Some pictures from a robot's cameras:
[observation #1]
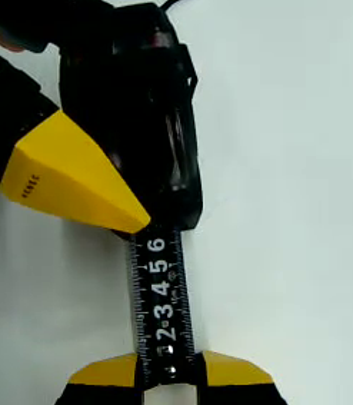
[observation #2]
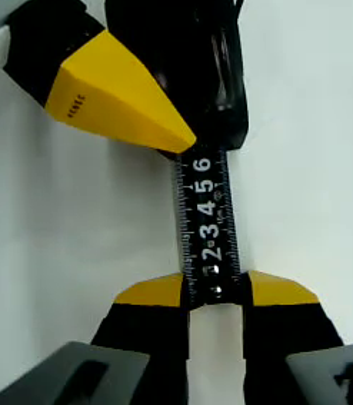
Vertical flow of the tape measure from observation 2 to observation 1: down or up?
down
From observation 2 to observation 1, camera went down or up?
up
